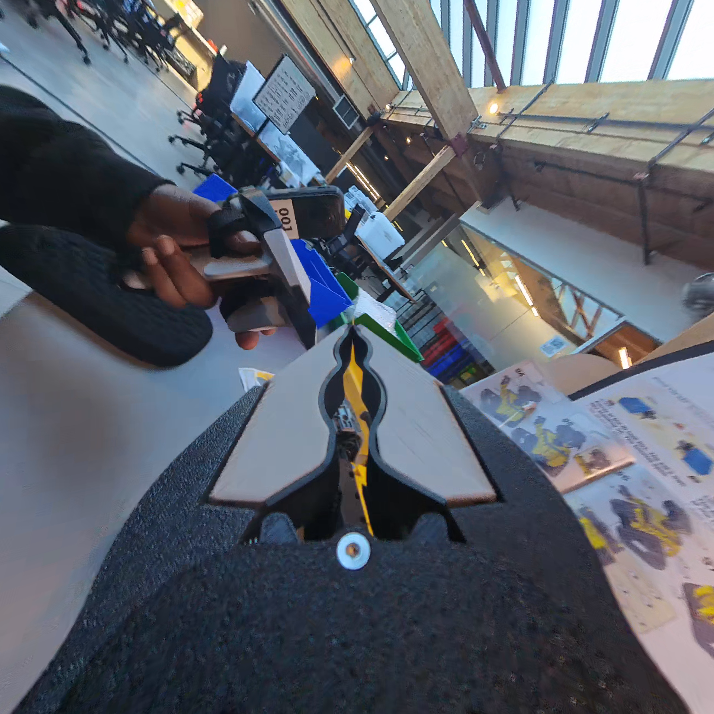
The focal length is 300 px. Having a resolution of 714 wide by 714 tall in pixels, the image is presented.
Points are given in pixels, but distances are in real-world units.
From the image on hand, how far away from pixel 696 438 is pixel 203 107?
14.408 ft

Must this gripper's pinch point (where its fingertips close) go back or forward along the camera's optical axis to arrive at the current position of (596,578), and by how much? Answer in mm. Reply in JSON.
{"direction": "back", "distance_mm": 101}

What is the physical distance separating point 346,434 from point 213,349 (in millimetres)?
231

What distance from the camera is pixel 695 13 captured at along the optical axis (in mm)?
2881

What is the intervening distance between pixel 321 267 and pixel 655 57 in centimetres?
509.6

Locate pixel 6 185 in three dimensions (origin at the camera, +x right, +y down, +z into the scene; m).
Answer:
(-0.257, -0.126, 0.220)

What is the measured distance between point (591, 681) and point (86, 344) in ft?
1.12

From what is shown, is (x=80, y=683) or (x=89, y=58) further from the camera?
(x=89, y=58)

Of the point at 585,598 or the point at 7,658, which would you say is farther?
the point at 7,658

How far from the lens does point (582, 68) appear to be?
396.2cm

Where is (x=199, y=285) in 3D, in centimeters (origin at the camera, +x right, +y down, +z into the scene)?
(-12.3, -5.6, 23.3)

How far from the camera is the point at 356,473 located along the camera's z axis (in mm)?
229

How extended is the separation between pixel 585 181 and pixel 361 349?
562.3 centimetres

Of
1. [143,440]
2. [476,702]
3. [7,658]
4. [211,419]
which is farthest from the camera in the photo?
[211,419]

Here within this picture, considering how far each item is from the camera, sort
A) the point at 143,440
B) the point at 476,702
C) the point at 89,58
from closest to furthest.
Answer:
the point at 476,702 → the point at 143,440 → the point at 89,58

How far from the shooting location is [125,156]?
7.244 ft

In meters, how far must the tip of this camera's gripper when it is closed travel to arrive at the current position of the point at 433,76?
6.15

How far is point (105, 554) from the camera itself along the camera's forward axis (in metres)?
0.17

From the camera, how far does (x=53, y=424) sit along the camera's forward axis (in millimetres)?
199

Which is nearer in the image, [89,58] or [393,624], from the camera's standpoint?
[393,624]

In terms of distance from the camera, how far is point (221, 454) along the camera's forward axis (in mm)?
73

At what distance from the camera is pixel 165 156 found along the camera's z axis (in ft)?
9.21

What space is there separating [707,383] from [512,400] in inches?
9.41

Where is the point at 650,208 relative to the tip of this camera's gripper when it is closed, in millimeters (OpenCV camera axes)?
(3440, -1724, 3353)

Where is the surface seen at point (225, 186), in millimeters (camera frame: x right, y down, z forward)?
(-239, -310, 543)

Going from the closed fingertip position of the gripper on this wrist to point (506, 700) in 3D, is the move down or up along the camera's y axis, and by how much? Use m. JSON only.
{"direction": "down", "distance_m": 0.057}

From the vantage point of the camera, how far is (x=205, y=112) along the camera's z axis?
10.458ft
